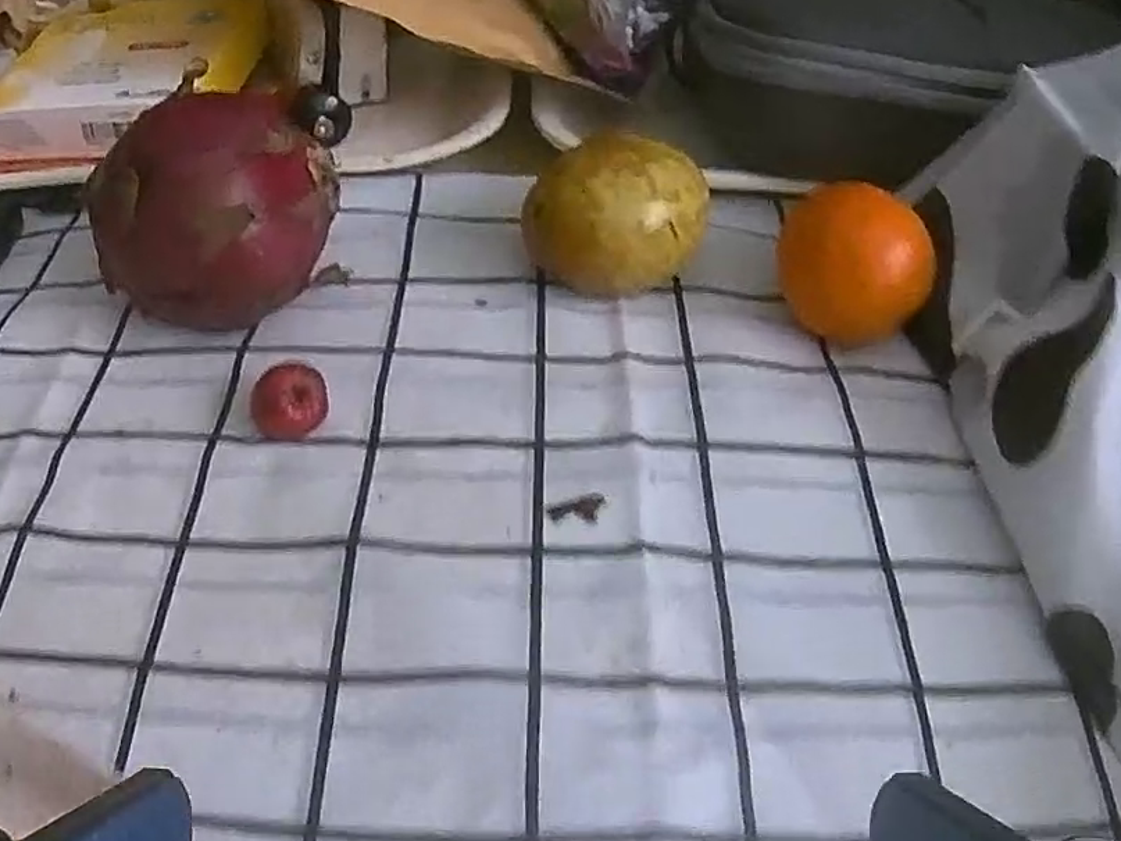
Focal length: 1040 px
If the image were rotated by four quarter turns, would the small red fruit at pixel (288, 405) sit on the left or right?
left
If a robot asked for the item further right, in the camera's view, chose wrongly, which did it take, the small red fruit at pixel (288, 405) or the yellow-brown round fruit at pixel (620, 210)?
the small red fruit
